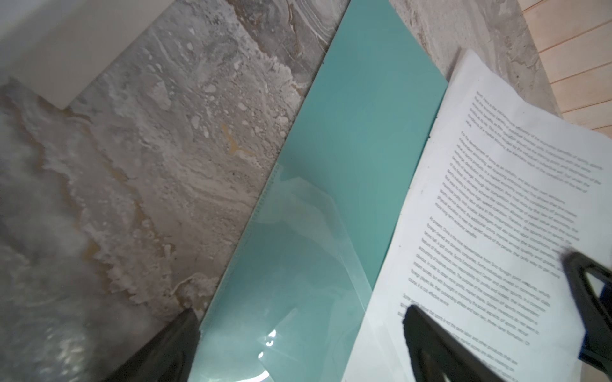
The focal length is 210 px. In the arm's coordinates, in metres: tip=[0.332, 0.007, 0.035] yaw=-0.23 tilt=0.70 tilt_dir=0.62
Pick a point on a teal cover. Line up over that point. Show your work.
Teal cover: pixel (281, 322)
Spot straight below the gripper: (275, 297)
Offset right in the picture ≈ 0.003 m
Offset up in the picture ≈ -0.014 m
Picture right, in the arm's axes = (cos(yaw), sin(yaw)) = (cos(-0.23), sin(-0.23)) = (0.974, -0.228)
Picture up, in the arm's axes = (-sin(yaw), cos(yaw)) = (0.228, 0.974)
Move = offset right × picture right + offset up × picture up = 0.003 × (0.974, -0.228) + (-0.014) × (0.228, 0.974) = (0.000, -0.014) m
Goal = tip + move = (0.332, 0.007) + (0.000, -0.014) = (0.332, -0.007) m
Length of the move = √(0.000² + (-0.014)²) = 0.014 m
Lined up before moving (within 0.02 m)? 0.014 < 0.02, so yes
